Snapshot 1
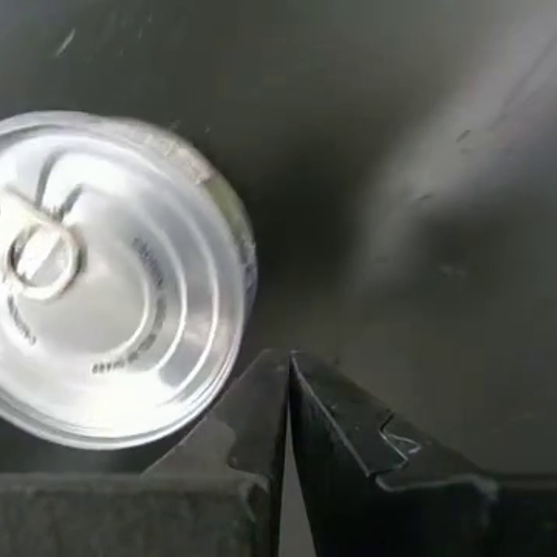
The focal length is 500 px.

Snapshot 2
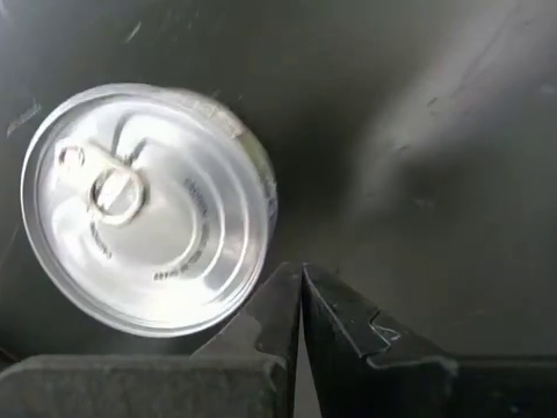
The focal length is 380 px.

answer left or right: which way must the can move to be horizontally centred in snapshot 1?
right
